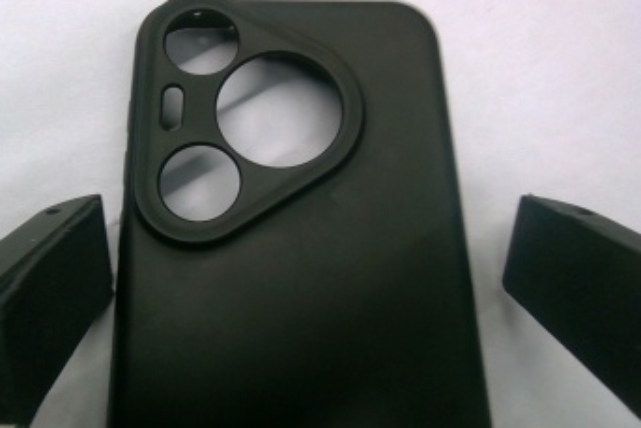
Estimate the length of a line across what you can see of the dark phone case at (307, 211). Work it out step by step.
Real size ≈ 7.9 cm
Edges: (124, 211), (460, 211)
Size in the image = 460 - 124 = 336 px
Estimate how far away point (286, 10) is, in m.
0.11
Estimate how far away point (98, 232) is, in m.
0.08
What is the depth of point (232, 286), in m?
0.09
